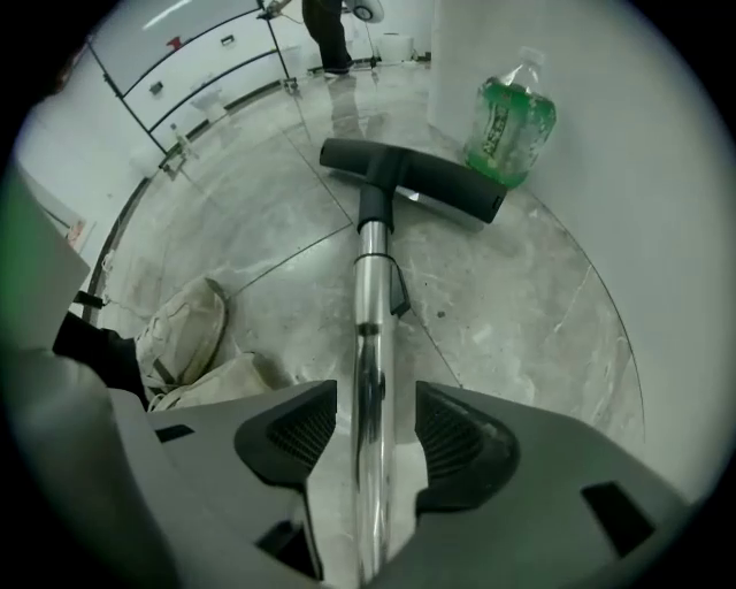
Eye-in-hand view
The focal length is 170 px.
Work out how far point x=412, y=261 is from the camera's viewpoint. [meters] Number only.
0.214
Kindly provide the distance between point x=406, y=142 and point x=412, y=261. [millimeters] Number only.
305
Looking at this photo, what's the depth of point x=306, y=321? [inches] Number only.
7.8
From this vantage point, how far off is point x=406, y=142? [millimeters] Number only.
302
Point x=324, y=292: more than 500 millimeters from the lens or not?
No
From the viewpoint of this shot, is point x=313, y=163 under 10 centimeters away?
No
